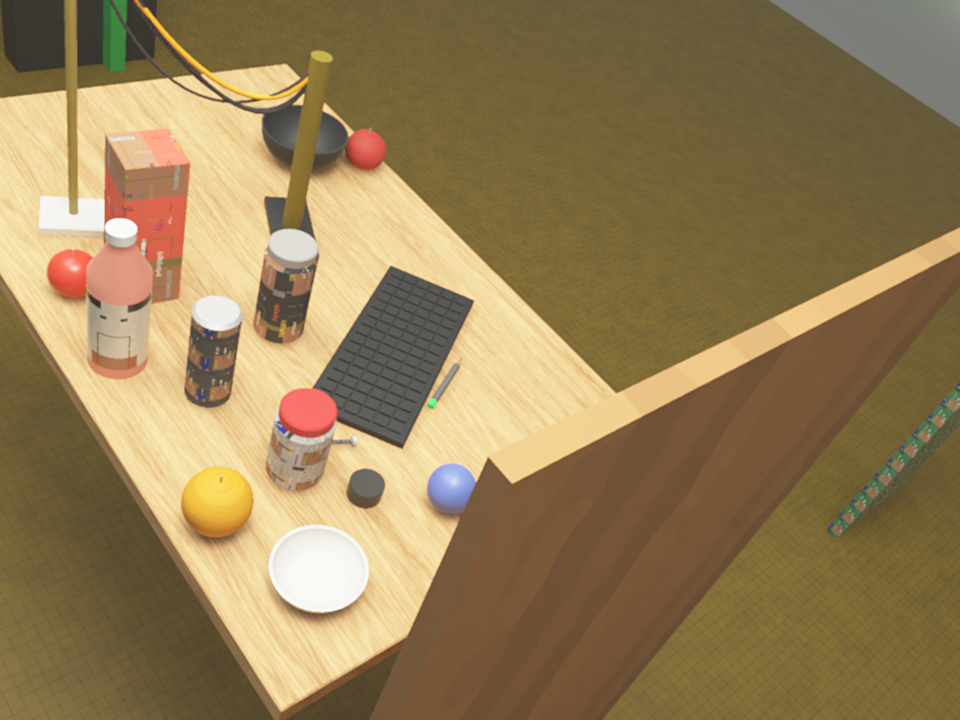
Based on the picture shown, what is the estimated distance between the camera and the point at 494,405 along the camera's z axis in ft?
4.008

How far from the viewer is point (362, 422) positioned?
1.120 m

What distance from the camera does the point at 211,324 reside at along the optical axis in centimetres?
99.7

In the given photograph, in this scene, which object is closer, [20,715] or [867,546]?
[20,715]

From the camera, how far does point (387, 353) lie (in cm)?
120.9

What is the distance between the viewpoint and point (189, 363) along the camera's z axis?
3.437 feet

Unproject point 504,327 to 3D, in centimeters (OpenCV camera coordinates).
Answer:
(3.5, -4.6, 133.6)

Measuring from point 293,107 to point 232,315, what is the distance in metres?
0.584

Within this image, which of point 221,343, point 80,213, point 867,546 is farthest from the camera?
point 867,546

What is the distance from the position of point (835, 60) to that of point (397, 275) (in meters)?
4.422

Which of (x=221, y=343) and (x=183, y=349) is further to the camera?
(x=183, y=349)

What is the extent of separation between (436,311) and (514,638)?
0.633 meters

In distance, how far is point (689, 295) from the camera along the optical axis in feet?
10.128

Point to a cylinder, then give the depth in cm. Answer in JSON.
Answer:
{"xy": [365, 488], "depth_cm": 104.3}

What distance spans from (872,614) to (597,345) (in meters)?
1.015

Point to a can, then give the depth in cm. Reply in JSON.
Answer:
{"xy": [212, 351], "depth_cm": 102.0}

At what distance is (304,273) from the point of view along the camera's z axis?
1114mm

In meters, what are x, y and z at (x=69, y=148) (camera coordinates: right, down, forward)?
(-0.503, -0.259, 1.161)

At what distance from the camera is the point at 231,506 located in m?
0.938
